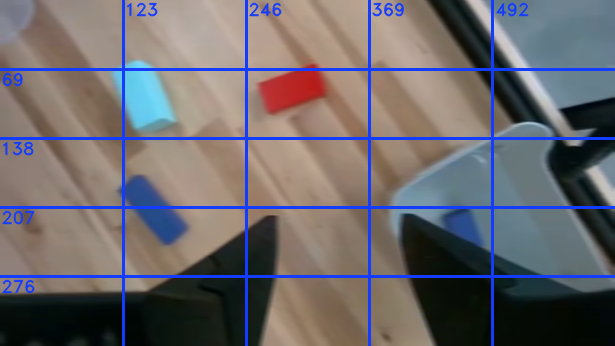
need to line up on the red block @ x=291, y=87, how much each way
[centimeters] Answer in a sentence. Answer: It needs 3 centimetres to the left and 3 centimetres up.
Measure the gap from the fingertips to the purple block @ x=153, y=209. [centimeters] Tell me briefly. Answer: 27 centimetres from the fingertips.
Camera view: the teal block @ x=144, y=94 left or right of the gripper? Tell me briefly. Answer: Looks like left.
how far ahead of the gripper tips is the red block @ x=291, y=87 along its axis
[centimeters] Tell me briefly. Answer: 22 centimetres along the approach axis.
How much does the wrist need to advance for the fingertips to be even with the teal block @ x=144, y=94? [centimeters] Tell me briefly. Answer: 21 centimetres from the fingertips.
